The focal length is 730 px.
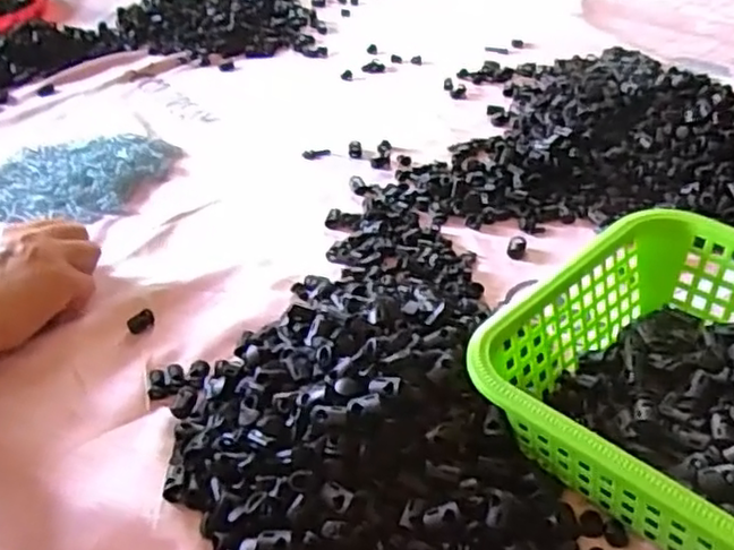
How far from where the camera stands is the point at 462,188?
0.65m

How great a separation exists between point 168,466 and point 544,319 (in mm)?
241

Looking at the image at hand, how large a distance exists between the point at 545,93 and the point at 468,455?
0.51 meters

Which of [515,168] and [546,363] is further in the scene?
[515,168]

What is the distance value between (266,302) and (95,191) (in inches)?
9.39

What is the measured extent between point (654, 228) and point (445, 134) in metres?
0.31

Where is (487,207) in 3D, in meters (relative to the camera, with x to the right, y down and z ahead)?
(0.106, -0.059, 0.637)

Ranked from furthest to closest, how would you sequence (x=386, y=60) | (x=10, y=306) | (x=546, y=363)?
1. (x=386, y=60)
2. (x=10, y=306)
3. (x=546, y=363)

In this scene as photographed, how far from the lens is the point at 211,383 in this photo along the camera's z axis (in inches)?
19.21

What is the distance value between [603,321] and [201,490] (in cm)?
28.0

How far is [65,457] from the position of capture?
439 mm

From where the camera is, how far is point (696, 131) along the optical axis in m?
0.64

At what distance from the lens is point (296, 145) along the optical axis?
0.76m

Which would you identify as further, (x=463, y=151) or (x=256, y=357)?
(x=463, y=151)

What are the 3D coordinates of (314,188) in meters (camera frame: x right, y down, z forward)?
(-0.049, -0.081, 0.681)

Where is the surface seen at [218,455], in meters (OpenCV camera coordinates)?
(-0.086, 0.104, 0.417)

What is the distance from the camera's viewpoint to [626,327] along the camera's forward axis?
50.3 centimetres

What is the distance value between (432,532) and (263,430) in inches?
4.41

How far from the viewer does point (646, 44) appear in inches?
36.07

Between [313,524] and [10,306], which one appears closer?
[313,524]

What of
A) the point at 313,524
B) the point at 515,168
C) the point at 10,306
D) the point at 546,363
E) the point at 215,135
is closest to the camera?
the point at 313,524

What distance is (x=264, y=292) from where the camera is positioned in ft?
1.88

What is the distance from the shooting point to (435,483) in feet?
1.28
